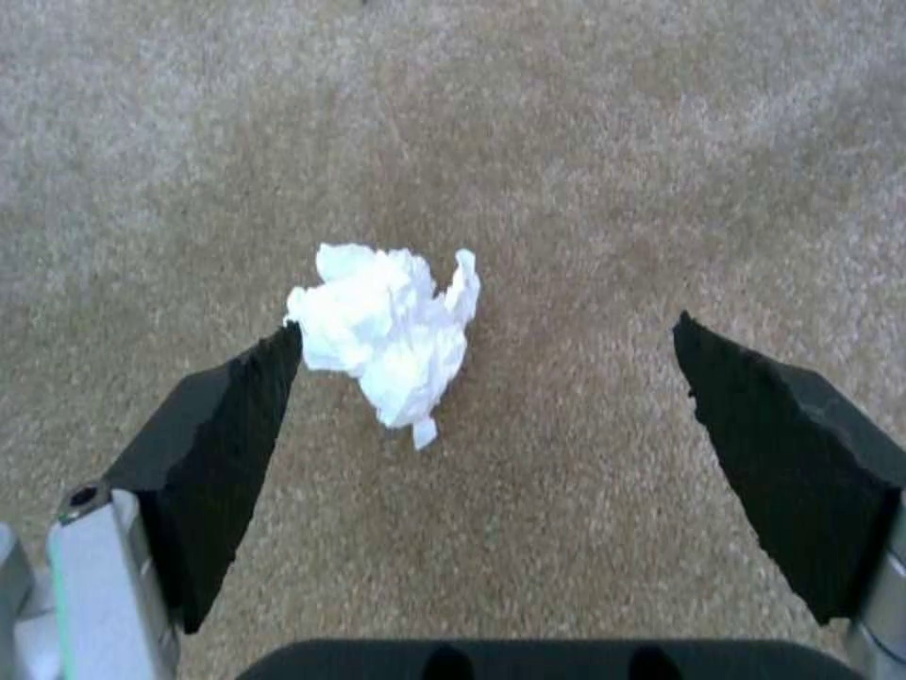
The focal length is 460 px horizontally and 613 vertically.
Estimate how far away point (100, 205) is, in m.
0.241
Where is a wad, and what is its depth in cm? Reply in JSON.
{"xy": [387, 331], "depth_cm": 15.6}
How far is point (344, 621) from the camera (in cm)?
16.9
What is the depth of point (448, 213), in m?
0.231
